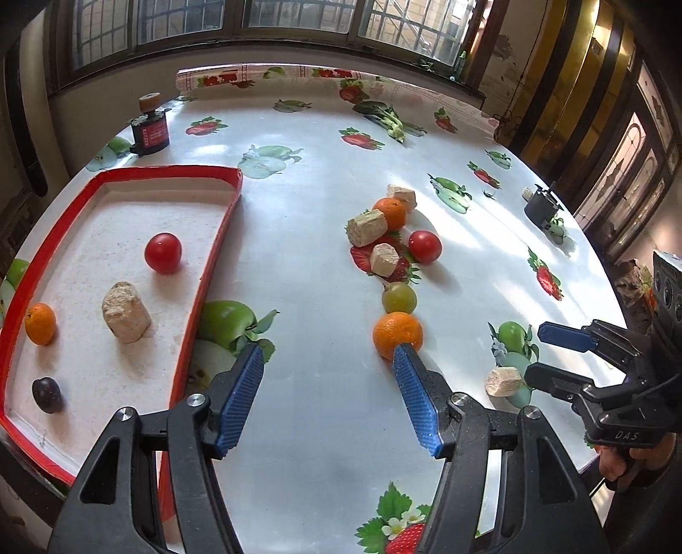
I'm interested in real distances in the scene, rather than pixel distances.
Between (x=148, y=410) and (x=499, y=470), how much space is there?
0.264 metres

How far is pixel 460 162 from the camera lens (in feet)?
1.454

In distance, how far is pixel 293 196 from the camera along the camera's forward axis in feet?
0.896

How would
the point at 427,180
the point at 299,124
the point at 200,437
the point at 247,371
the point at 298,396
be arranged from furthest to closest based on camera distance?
the point at 299,124
the point at 427,180
the point at 298,396
the point at 247,371
the point at 200,437

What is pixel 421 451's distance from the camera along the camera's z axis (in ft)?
0.472

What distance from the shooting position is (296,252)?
8.95 inches

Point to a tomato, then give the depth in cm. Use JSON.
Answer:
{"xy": [424, 246], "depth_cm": 23.2}

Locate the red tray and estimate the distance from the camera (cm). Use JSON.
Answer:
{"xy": [213, 256], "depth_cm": 17.9}

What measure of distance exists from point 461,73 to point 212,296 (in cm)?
159.7

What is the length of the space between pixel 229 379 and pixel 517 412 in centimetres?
23.5

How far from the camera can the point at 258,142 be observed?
0.341 meters

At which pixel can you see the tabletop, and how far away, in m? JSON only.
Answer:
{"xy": [324, 205], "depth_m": 0.273}

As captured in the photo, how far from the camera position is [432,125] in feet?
1.819

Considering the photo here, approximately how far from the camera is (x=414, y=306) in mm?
197

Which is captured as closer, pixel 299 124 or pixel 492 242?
pixel 492 242

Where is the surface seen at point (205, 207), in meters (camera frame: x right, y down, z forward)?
(-0.124, -0.073, 0.240)

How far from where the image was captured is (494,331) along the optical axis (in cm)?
21.4

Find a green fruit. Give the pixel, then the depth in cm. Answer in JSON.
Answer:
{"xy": [399, 297], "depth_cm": 19.2}

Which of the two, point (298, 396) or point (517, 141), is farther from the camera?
point (517, 141)

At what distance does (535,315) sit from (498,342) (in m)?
0.089

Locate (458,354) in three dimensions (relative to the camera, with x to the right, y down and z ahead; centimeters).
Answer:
(11.0, 6.2, 19.4)
